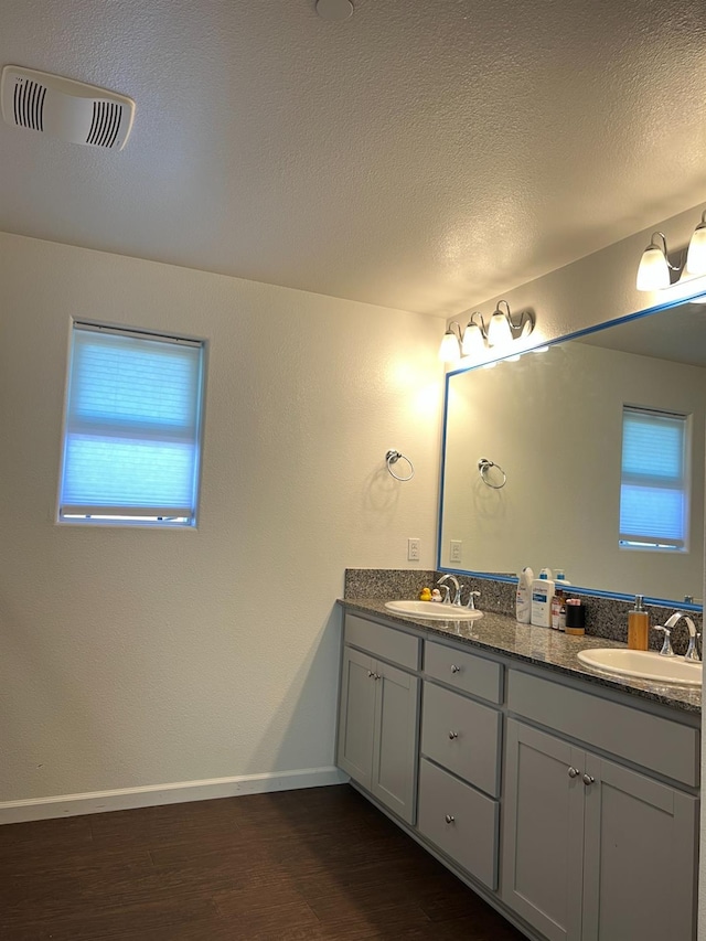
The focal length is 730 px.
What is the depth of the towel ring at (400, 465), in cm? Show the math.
Opposite edges: (399, 451), (399, 481)
True size ~ 15.4 cm
Apparent size = 481 - 451 = 30 px
Depth = focal length * true size / apparent size = 730 * 15.4 / 30 = 374.7 cm
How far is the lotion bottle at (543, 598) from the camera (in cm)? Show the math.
Opposite edges: (544, 568), (541, 627)
True size ~ 24.0 cm
Apparent size = sqrt((544 - 541)**2 + (627 - 568)**2) = 59 px
Depth = focal length * true size / apparent size = 730 * 24.0 / 59 = 296.9 cm
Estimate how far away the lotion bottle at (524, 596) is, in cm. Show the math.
Opposite edges: (526, 567), (522, 623)
True size ~ 23.4 cm
Apparent size = sqrt((526 - 522)**2 + (623 - 567)**2) = 56 px
Depth = focal length * true size / apparent size = 730 * 23.4 / 56 = 305.0 cm
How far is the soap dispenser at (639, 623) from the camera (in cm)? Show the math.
Opposite edges: (639, 595), (638, 650)
True size ~ 18.4 cm
Apparent size = sqrt((639 - 638)**2 + (650 - 595)**2) = 55 px
Depth = focal length * true size / apparent size = 730 * 18.4 / 55 = 244.2 cm
